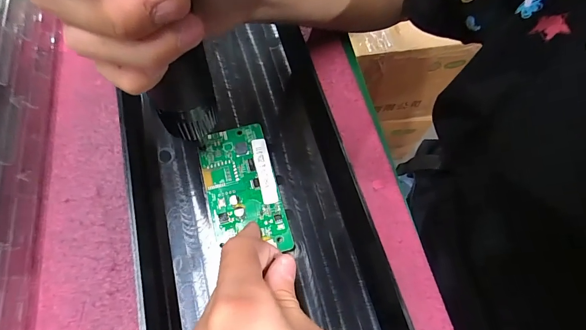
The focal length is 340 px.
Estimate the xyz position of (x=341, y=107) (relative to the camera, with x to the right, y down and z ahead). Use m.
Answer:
(0.038, -0.045, 0.270)

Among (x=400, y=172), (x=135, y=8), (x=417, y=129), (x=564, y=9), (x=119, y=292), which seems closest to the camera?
(x=135, y=8)

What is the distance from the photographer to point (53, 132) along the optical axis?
25.2 cm

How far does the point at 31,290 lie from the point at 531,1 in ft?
1.243

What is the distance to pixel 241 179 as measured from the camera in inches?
9.27

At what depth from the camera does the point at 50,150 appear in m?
0.250

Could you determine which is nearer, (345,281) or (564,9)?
(345,281)

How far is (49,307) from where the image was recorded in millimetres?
207

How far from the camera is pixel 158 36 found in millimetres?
124

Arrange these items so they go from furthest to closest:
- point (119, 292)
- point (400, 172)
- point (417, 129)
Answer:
point (417, 129), point (400, 172), point (119, 292)

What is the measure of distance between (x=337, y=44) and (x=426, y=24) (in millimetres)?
78

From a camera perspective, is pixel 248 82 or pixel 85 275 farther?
pixel 248 82

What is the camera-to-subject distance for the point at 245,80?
0.904 feet

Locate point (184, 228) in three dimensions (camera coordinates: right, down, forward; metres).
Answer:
(-0.073, 0.042, 0.228)

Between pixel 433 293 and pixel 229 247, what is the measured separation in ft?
0.460

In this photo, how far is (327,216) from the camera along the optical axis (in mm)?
235

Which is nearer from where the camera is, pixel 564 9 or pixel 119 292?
pixel 119 292

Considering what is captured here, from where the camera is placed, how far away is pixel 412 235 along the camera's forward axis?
23.3 centimetres

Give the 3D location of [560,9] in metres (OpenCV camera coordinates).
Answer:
(0.190, -0.111, 0.244)

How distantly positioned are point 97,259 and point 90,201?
4.1 centimetres

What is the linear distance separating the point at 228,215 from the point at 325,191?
0.068 m

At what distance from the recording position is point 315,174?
0.244 meters

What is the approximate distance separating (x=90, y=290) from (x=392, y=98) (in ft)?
2.268
